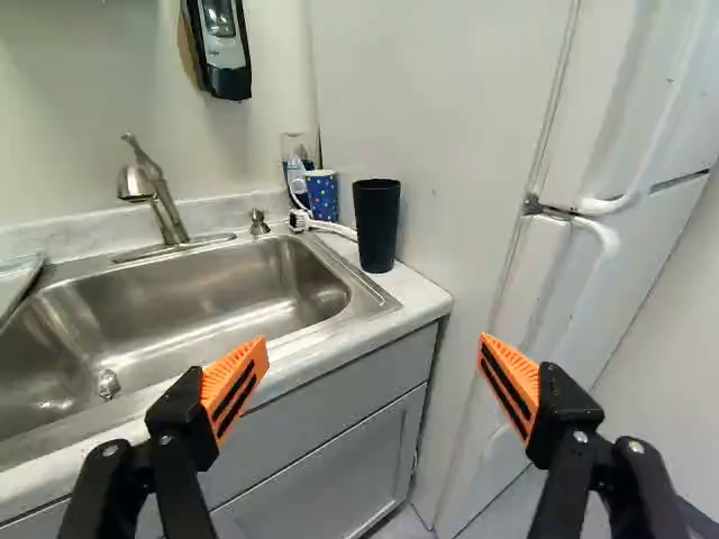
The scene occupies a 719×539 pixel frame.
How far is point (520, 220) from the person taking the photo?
331 millimetres

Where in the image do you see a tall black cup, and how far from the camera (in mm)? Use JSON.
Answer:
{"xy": [376, 225], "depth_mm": 476}

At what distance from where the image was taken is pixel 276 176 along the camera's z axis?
31.31 inches

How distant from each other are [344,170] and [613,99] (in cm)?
54.2

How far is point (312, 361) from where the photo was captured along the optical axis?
1.155ft

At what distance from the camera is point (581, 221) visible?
287 mm

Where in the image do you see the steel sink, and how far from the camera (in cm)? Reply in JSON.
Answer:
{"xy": [191, 294], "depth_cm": 64.7}

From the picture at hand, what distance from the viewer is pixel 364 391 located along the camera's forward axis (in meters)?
0.443

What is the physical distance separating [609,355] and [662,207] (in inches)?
23.63

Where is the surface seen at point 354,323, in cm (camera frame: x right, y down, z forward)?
(-2.4, 6.5, 40.4)

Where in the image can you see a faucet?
(158, 198)

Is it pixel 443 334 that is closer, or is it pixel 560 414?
pixel 560 414

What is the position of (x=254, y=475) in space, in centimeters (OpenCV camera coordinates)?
(-17.0, 28.6, 38.9)

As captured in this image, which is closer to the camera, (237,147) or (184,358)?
(184,358)

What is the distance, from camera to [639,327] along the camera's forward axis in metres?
0.805

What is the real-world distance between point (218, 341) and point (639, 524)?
2.394ft

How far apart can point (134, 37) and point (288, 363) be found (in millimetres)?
739

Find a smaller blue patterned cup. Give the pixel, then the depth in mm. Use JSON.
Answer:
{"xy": [324, 195], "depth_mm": 711}

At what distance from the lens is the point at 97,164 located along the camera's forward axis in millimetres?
578

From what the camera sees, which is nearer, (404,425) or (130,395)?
(130,395)

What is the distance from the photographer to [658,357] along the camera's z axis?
2.563 feet

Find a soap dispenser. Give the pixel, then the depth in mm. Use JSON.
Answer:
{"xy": [217, 45], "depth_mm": 535}
